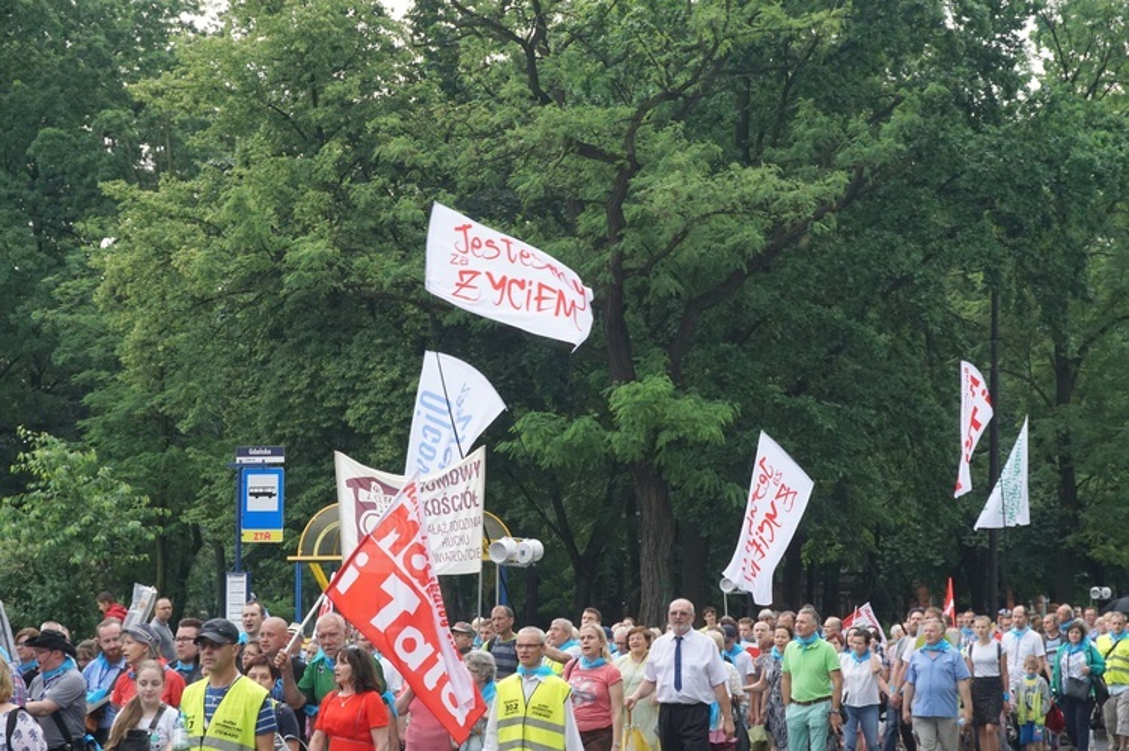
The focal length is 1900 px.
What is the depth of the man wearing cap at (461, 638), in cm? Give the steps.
Edge pixels: (461, 621), (461, 655)
Actual size ≈ 26.0 cm
Apparent size = 655 - 621 = 34 px
Depth = focal length * actual size / apparent size = 1900 * 26.0 / 34 = 1452.9 cm
